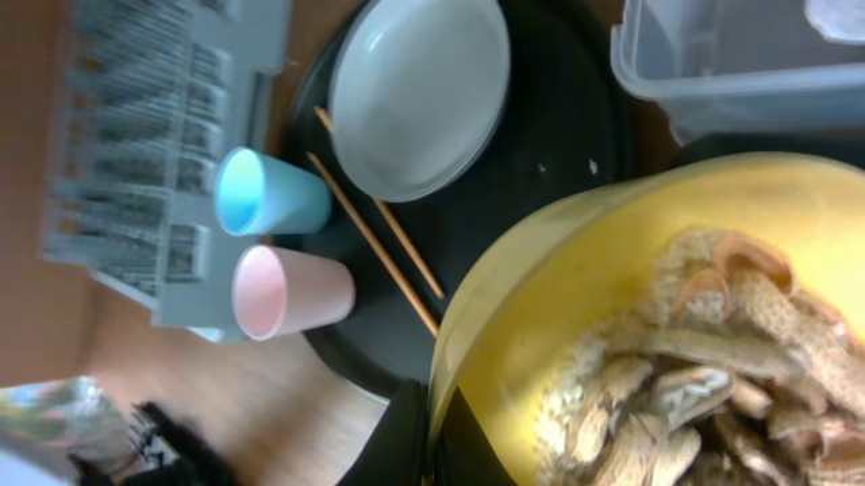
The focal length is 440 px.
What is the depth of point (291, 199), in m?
0.39
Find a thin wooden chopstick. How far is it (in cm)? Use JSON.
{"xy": [392, 267], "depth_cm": 37.8}
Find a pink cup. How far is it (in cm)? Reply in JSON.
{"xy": [292, 290], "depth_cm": 34.3}
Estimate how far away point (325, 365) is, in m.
0.43
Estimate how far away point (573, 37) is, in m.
0.29
